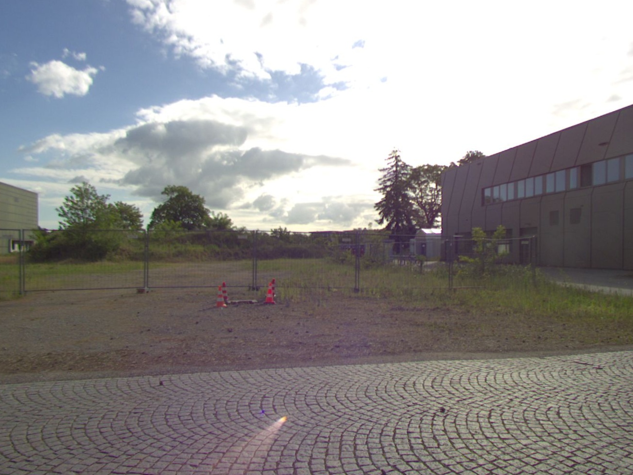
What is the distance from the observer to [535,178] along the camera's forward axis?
38.2 metres

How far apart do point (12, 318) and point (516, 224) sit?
38.1 meters

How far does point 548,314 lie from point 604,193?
2434 centimetres

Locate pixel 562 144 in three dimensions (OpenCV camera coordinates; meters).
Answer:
(18.07, -6.62, 34.85)

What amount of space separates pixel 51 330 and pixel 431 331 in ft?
23.0

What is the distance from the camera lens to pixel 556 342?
25.8 ft

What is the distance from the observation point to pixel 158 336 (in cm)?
852

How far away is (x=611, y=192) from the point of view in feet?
100.0

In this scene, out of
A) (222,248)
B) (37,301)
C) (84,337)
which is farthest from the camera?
(222,248)

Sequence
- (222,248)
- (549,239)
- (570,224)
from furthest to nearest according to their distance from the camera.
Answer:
1. (222,248)
2. (549,239)
3. (570,224)

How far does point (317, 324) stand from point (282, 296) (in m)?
4.88

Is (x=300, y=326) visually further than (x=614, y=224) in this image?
No

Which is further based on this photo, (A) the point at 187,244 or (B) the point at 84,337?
(A) the point at 187,244

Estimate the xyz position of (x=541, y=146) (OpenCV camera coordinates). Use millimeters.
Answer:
(17634, -6903, 37217)

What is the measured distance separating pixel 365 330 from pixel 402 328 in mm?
741

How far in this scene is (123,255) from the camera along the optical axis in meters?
52.8

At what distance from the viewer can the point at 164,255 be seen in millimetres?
56251

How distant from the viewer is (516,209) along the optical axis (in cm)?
4075

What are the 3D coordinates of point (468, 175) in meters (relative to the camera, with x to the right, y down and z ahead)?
(15.48, -6.09, 48.69)

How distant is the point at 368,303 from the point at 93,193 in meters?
46.5

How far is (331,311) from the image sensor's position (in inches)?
448

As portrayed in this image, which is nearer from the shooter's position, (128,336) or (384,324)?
(128,336)

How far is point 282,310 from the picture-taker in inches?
453
